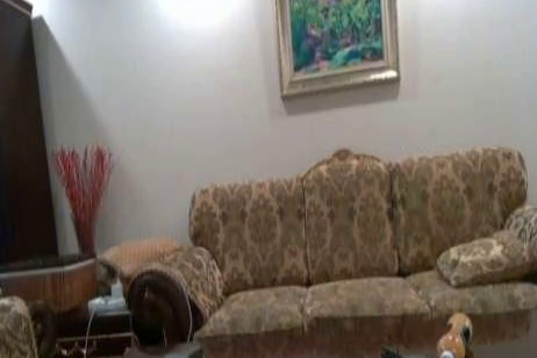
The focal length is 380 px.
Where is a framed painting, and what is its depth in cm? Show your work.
Position in the image: (335, 0)
Opposite edges: (277, 26), (396, 17)
Size in the image = √((396 − 277)² + (26 − 17)²) = 119 px
Real size ≈ 78.1 cm
Depth = focal length × real size / size in the image = 380 × 78.1 / 119 = 249.4 cm
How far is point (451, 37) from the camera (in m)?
2.450
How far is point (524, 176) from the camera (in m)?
2.148
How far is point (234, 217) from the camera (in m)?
2.384
